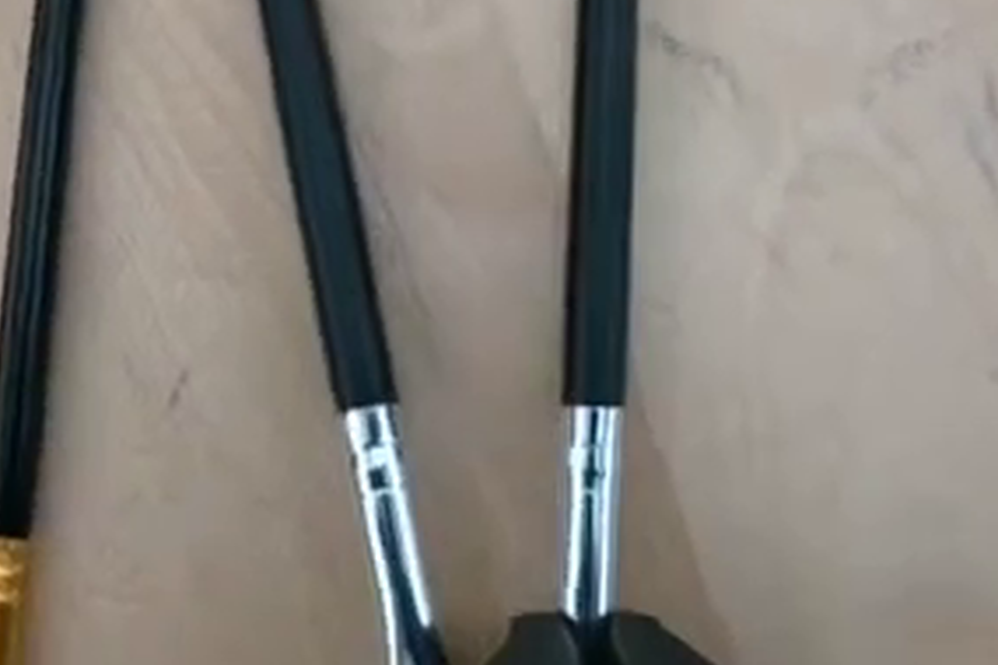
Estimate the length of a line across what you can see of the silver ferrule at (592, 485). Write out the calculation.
Physical size ≈ 1.9 cm
Opposite edges: (589, 621), (594, 408)
Apparent size = √((594 - 589)² + (621 - 408)²) = 213 px
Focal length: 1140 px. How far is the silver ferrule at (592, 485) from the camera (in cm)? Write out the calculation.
Distance = focal length × physical size / apparent size = 1140 × 1.9 / 213 = 10.2 cm
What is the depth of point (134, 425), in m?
0.103
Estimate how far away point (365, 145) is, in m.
0.103
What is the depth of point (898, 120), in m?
0.102
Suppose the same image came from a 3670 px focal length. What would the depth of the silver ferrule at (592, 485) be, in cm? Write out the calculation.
Distance = focal length × physical size / apparent size = 3670 × 1.9 / 213 = 32.7 cm
